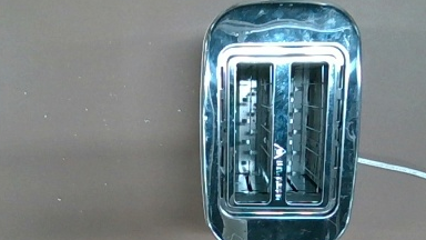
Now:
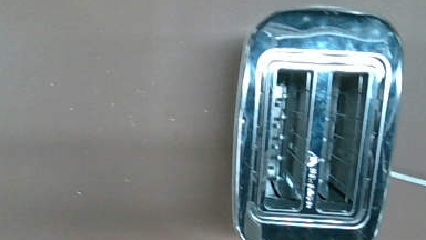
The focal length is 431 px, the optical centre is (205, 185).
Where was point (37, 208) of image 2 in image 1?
[18, 217]
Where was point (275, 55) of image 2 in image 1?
[234, 50]
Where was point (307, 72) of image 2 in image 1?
[269, 65]
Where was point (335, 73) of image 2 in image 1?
[296, 65]
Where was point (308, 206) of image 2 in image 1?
[277, 198]
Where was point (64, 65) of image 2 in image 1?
[36, 73]
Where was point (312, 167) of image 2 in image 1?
[278, 159]
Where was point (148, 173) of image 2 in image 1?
[126, 176]
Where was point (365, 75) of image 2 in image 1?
[325, 64]
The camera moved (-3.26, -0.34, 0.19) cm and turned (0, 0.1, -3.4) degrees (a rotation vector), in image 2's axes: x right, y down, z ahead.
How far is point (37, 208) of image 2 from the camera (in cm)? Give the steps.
Same point in image 1: (18, 217)
Lens distortion: small
Corrected for the turn = (18, 217) rotated by (0, -0.1, 3.4) degrees = (16, 206)
Disparity in x = 16 - 37 = -21 px
Pixels from centre = 16 - 205 = -189 px
Depth = (focal length * move right - pixels from centre * move ahead) / disparity = (431 * (-3.26) - (-189) * 0.19) / (-21) = (-1405.06 - (-35.91)) / (-21) = -1369.15 / (-21) = 65.2 cm
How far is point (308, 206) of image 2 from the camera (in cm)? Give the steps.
Same point in image 1: (277, 198)
Lens distortion: small
Corrected for the turn = (277, 198) rotated by (0, -0.1, 3.4) degrees = (275, 202)
Disparity in x = 275 - 308 = -33 px
Pixels from centre = 275 - 205 = 70 px
Depth = (focal length * move right - pixels from centre * move ahead) / disparity = (431 * (-3.26) - 70 * 0.19) / (-33) = (-1405.06 - 13.3) / (-33) = -1418.36 / (-33) = 43.0 cm
